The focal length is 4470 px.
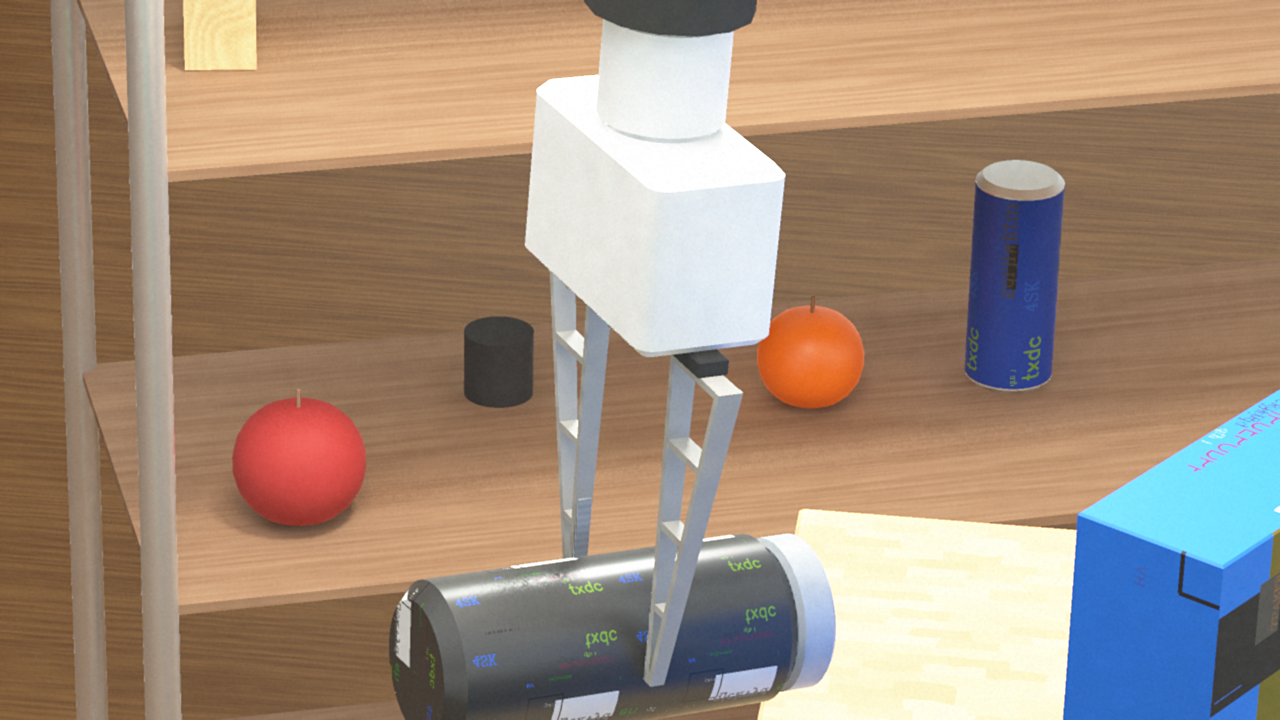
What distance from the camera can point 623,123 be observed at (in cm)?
146.4

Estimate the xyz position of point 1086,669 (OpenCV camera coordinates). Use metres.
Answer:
(0.140, 0.097, 1.401)

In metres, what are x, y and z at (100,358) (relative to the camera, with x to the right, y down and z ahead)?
(-0.472, -0.001, 3.909)

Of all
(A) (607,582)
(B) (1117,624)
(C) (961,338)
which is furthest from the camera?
(C) (961,338)

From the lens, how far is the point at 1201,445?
4.679 feet

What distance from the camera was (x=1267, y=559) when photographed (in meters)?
1.375

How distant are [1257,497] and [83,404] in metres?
1.415

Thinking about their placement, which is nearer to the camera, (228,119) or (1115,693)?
(1115,693)

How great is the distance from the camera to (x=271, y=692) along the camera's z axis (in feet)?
11.131

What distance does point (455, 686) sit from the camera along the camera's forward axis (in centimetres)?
150.8

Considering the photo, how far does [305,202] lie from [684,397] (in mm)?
2757

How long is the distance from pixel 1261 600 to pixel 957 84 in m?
1.104

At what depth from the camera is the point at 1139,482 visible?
55.20 inches

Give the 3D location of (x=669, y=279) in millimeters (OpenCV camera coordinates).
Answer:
(10, -26, 1451)

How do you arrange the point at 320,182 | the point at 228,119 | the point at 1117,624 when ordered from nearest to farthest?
the point at 1117,624
the point at 228,119
the point at 320,182

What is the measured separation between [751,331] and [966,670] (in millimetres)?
502

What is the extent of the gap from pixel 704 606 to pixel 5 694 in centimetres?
191.0

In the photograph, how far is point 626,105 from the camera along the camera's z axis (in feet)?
4.794

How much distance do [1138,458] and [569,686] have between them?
114.7cm

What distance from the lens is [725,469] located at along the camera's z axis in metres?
2.600

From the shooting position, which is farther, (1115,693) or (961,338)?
(961,338)

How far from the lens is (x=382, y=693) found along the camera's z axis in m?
3.395
